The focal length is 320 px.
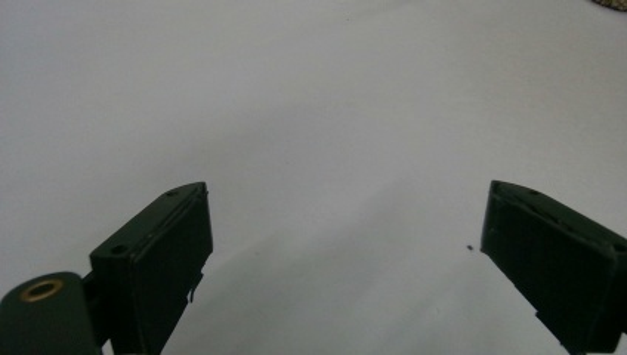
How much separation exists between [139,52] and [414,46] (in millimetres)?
175

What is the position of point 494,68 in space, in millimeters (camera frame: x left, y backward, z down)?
(-119, -210, -72)

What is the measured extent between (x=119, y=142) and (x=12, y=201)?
4.6 cm

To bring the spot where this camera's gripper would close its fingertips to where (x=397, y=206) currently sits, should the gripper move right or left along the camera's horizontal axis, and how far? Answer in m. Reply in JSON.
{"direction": "right", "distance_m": 0.028}

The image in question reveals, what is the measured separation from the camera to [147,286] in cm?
6.1

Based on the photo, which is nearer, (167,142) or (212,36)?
(167,142)

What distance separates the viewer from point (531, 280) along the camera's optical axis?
78 mm

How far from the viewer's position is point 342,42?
21.2 cm

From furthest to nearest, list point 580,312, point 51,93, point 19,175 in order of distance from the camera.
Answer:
point 51,93, point 19,175, point 580,312

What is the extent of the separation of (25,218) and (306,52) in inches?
6.48

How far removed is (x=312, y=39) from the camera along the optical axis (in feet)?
0.692

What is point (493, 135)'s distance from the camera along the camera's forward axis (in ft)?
0.575

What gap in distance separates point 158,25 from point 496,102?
0.216m

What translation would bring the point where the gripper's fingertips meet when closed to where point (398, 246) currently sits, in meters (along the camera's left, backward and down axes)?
(-0.026, -0.021, 0.021)

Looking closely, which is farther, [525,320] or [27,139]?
[27,139]

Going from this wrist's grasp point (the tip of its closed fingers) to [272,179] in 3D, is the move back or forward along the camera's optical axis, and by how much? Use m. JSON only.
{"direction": "forward", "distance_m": 0.034}

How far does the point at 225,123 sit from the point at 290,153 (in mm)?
38

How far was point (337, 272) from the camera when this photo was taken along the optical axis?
0.126 meters

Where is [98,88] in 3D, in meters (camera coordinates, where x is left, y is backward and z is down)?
(0.116, -0.171, -0.048)

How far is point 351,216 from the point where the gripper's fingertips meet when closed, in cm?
2.9

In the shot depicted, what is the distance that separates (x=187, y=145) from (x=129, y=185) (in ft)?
0.102

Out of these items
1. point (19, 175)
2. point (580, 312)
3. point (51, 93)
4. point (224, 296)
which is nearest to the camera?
point (580, 312)

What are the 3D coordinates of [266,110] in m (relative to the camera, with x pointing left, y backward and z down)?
(0.025, -0.172, -0.036)

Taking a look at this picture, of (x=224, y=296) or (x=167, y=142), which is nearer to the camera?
(x=224, y=296)

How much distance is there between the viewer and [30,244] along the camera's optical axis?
0.122 m

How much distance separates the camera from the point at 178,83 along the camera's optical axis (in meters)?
0.178

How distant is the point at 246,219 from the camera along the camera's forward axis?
13.6 cm
